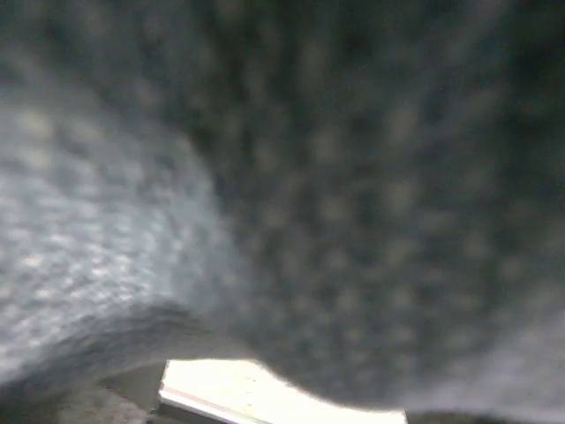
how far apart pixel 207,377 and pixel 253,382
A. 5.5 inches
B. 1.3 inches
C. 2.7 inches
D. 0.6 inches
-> B
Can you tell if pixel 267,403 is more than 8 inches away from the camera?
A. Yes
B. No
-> A
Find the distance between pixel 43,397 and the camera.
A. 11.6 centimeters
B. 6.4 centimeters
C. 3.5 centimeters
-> B
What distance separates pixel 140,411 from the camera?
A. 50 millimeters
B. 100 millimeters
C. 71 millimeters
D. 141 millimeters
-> B
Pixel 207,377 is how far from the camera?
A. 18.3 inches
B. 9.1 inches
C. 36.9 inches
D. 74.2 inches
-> B
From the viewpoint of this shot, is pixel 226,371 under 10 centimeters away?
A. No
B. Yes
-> A
